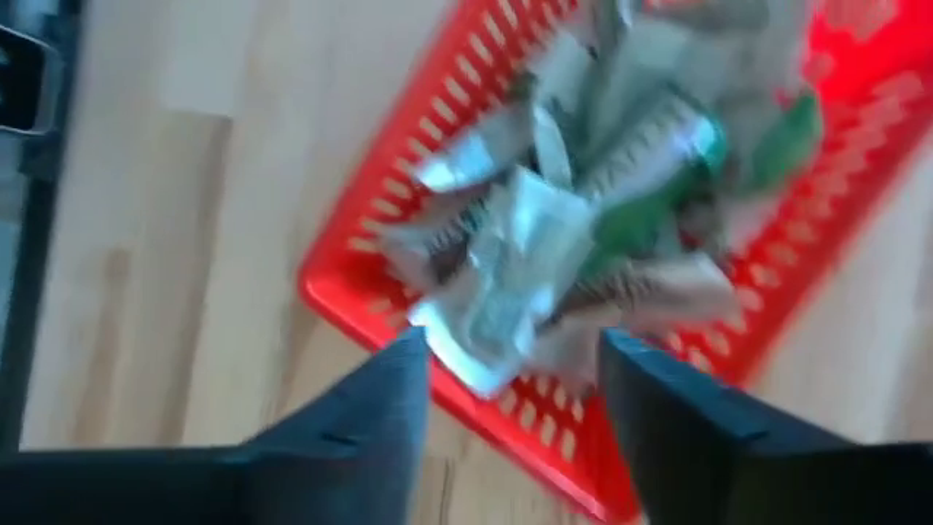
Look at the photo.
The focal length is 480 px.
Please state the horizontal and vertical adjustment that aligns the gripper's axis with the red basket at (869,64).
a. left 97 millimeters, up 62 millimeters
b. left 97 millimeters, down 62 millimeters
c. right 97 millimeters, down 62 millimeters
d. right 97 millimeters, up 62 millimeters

d.

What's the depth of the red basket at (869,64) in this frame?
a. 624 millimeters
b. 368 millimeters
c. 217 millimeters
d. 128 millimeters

d.

